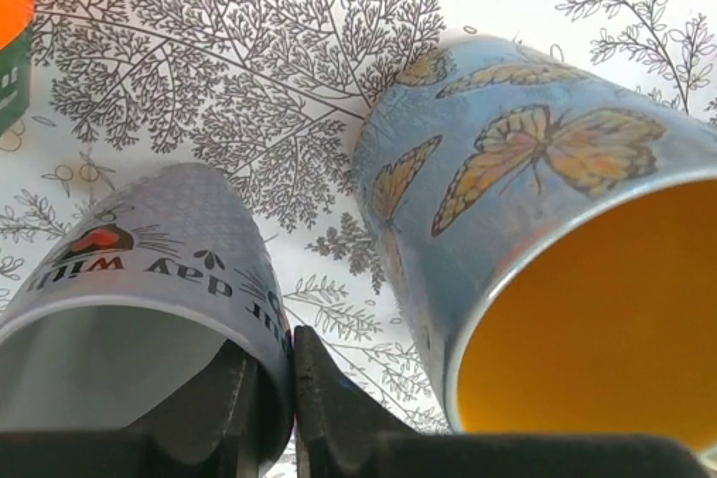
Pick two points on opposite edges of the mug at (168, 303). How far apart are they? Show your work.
Physical size: about 5.9 cm
Endpoints: (18, 290), (283, 314)
Size in the image = sqrt((283 - 18)^2 + (314 - 290)^2) = 266 px
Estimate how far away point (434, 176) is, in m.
0.133
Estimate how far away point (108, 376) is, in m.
0.156
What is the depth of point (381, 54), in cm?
18.8
